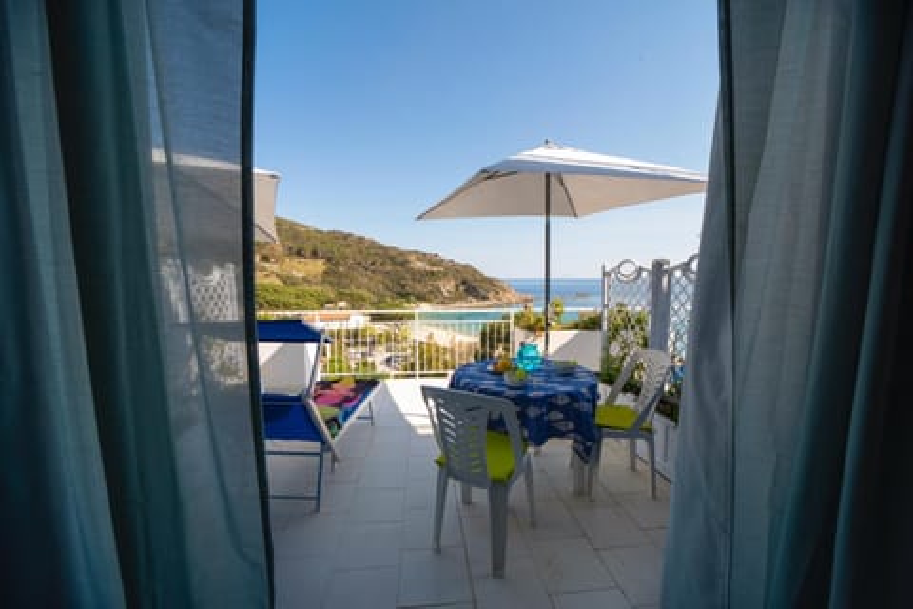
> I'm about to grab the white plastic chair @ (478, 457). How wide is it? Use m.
About 0.42m across.
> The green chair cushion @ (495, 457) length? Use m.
It's 0.38m long.
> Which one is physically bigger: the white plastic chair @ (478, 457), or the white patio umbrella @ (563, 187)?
It'd be the white patio umbrella.
